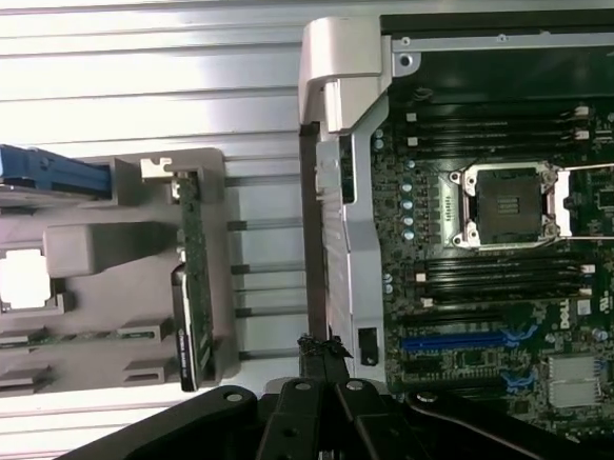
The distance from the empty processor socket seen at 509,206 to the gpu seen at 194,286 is 27.5 centimetres.
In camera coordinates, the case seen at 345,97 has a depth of 21.2 centimetres.
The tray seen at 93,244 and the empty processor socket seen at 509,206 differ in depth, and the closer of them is the tray.
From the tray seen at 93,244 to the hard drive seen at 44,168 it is 5.7 centimetres.
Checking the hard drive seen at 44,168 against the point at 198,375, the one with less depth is the hard drive seen at 44,168.
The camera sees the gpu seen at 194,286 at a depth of 30.8 centimetres.
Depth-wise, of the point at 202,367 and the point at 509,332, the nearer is the point at 202,367.
